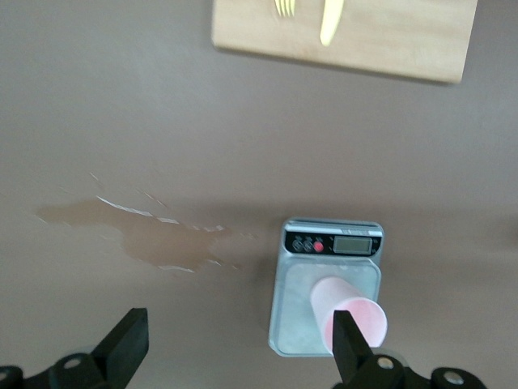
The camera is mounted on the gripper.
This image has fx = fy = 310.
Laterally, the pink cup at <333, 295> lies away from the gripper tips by 97 mm to the right.
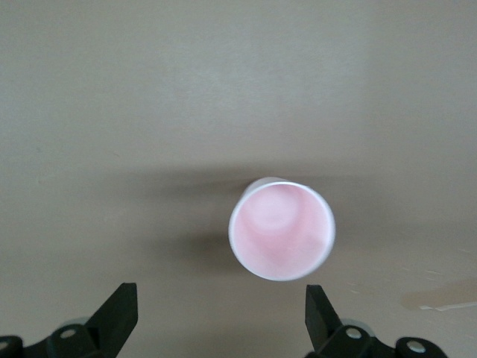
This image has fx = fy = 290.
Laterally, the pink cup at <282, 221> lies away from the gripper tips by 51 mm to the right.
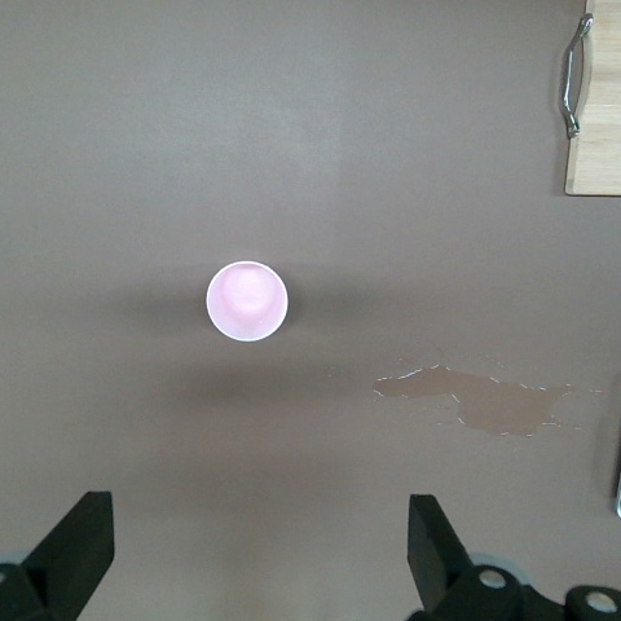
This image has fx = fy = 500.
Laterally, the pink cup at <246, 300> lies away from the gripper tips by 44 mm to the left.
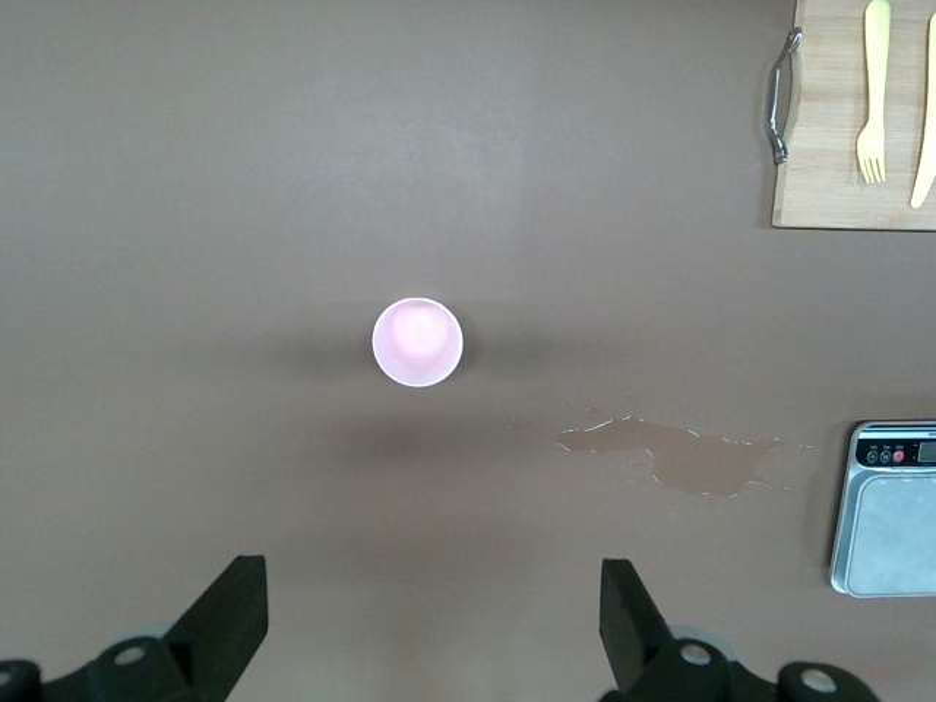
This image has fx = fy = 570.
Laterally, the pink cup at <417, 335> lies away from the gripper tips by 44 mm to the left.
